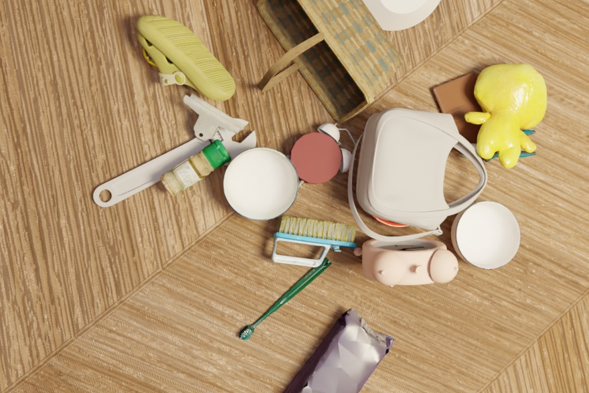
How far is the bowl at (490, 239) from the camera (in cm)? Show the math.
Edges: (450, 234), (520, 234)
Real size ≈ 11.8 cm
Apparent size = 520 - 450 = 70 px
Focal length ≈ 610 px
Distance from the camera = focal length * real size / apparent size = 610 * 11.8 / 70 = 102.8 cm
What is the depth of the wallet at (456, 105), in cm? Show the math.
Edges: (472, 72), (472, 143)
Real size ≈ 12.5 cm
Apparent size = 143 - 72 = 71 px
Distance from the camera = focal length * real size / apparent size = 610 * 12.5 / 71 = 107.4 cm
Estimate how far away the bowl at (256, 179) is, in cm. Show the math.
Edges: (222, 183), (299, 183)
Real size ≈ 12.3 cm
Apparent size = 299 - 222 = 77 px
Distance from the camera = focal length * real size / apparent size = 610 * 12.3 / 77 = 97.4 cm
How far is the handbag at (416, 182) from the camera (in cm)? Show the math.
Edges: (348, 175), (487, 175)
Real size ≈ 22.5 cm
Apparent size = 487 - 348 = 139 px
Distance from the camera = focal length * real size / apparent size = 610 * 22.5 / 139 = 98.7 cm
